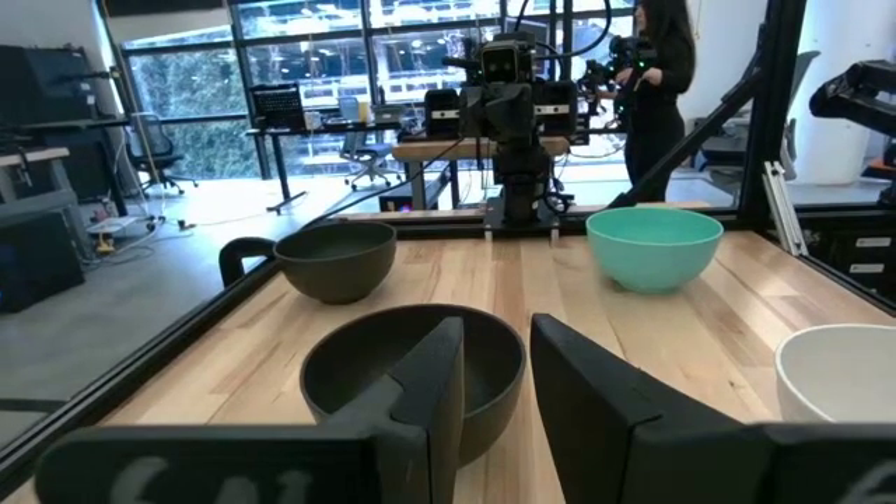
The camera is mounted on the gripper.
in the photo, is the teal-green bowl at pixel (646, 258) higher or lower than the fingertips higher
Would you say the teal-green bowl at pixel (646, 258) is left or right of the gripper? right
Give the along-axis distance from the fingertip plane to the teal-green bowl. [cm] 36.5
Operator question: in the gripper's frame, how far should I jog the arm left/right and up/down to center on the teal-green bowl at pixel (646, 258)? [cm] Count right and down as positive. [19.9, 11.4]
